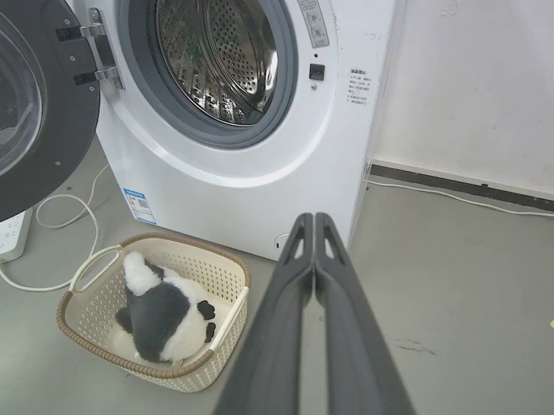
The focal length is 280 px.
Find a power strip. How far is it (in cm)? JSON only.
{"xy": [4, 240], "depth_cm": 72.8}
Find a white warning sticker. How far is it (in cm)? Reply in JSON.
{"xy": [358, 90], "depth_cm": 40.2}
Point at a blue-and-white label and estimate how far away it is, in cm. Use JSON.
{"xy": [135, 197], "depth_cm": 73.7}
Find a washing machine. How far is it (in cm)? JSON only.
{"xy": [209, 87], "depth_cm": 70.0}
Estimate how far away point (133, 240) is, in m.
0.583
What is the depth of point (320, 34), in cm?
39.1
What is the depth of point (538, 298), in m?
0.683
